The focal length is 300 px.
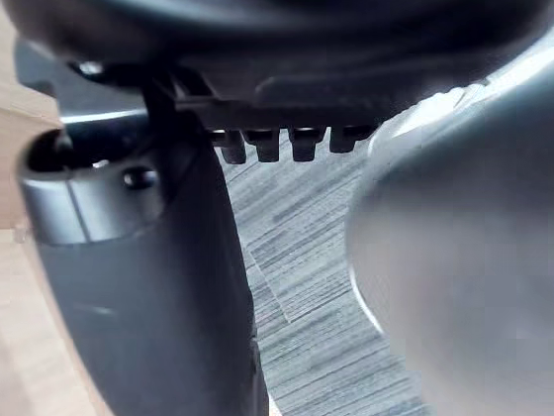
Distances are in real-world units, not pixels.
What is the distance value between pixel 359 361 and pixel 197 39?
2.097 feet

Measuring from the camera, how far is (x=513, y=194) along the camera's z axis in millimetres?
106

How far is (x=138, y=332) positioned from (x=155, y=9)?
54 mm

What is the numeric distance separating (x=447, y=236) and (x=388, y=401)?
0.575 meters

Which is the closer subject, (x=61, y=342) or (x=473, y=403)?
(x=473, y=403)

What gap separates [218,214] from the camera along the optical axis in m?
0.068

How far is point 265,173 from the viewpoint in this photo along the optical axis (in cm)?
61.3

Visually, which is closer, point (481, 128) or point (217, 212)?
point (217, 212)

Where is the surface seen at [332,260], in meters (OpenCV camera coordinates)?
(0.108, 0.101, 0.585)

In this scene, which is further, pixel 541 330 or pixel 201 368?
pixel 541 330

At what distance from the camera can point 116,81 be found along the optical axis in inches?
1.91

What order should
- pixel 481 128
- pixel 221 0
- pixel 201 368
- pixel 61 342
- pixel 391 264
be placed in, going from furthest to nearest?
1. pixel 61 342
2. pixel 391 264
3. pixel 481 128
4. pixel 201 368
5. pixel 221 0

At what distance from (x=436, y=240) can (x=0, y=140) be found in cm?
60.3

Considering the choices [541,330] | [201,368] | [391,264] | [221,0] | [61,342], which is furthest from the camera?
[61,342]

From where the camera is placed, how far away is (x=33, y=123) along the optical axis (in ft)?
1.512

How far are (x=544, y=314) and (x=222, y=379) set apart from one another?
100 millimetres

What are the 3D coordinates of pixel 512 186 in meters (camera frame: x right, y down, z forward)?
(0.083, -0.008, 0.107)

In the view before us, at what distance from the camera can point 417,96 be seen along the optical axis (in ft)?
0.204

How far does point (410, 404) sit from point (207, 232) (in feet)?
2.149

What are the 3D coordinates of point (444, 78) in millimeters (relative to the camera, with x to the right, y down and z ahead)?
(31, -24, 56)

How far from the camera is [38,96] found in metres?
0.433

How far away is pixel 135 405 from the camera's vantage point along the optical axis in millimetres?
64

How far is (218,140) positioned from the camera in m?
0.096
